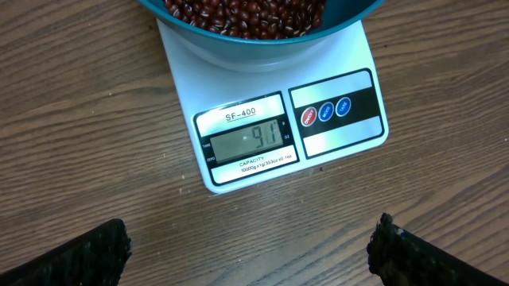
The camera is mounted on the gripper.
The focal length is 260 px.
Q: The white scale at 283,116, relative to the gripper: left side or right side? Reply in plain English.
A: The white scale at 283,116 is positioned to the gripper's right.
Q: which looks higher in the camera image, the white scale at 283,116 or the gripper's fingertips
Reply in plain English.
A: The white scale at 283,116 is higher in the camera image.
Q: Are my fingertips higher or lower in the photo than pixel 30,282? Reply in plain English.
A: In the photo, the fingertips appear higher than pixel 30,282.
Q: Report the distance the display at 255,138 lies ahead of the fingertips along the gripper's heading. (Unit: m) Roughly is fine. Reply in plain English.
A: The axial distance from the jaws to the display at 255,138 is 0.11 m.
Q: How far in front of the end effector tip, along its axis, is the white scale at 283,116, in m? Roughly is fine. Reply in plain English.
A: The approach-axis offset between the TCP and the white scale at 283,116 is 0.11 m.
